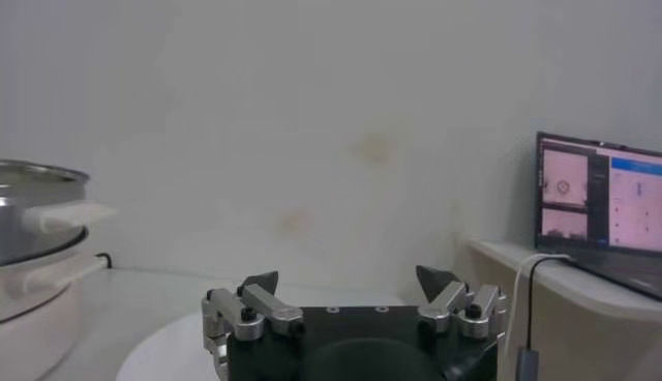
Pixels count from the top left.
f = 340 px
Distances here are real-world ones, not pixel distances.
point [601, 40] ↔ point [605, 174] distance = 32 cm.
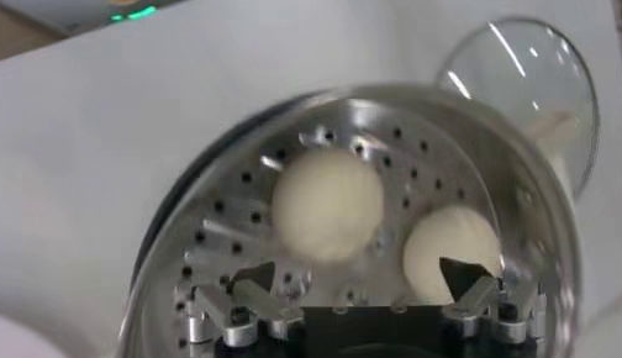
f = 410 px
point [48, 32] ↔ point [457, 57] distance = 77 cm.
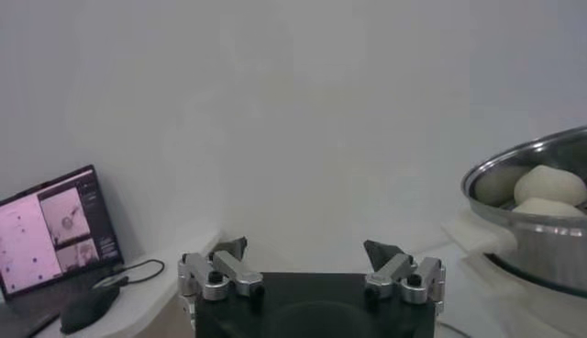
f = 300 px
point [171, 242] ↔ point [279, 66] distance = 50 cm.
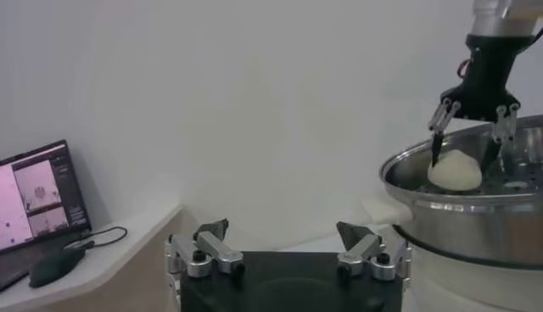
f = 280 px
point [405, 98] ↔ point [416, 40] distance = 14 cm.
